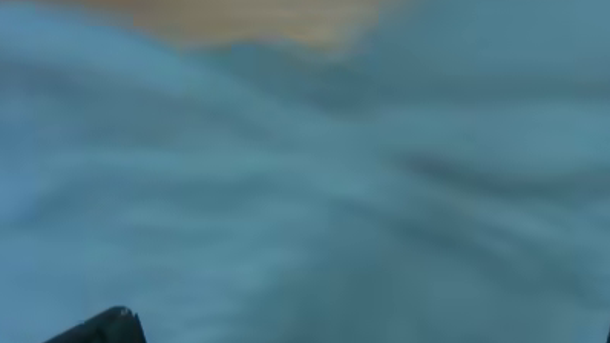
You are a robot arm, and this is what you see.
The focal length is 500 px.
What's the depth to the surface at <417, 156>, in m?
0.325 m

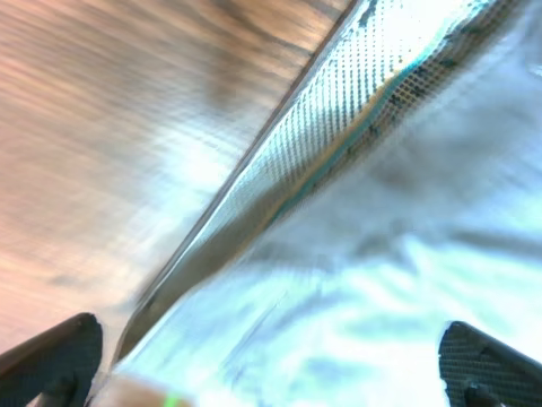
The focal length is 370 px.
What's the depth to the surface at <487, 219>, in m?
0.125 m

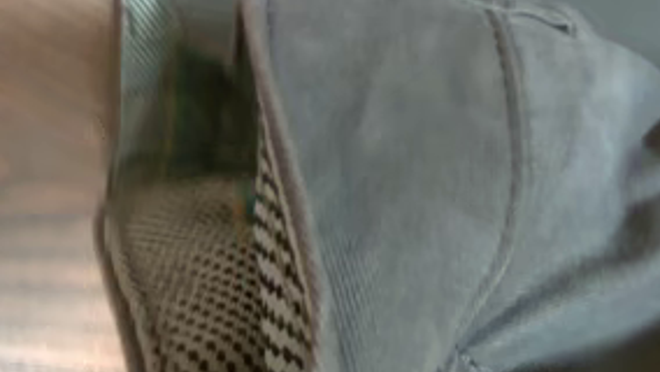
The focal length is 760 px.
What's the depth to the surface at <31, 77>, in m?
0.254 m

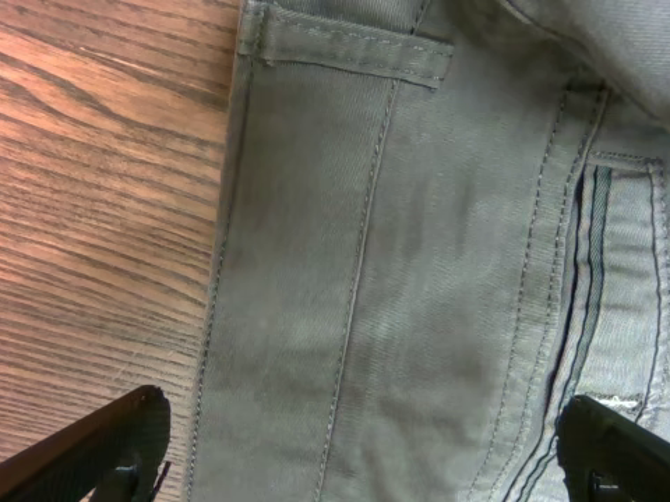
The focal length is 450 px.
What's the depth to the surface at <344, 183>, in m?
0.136 m

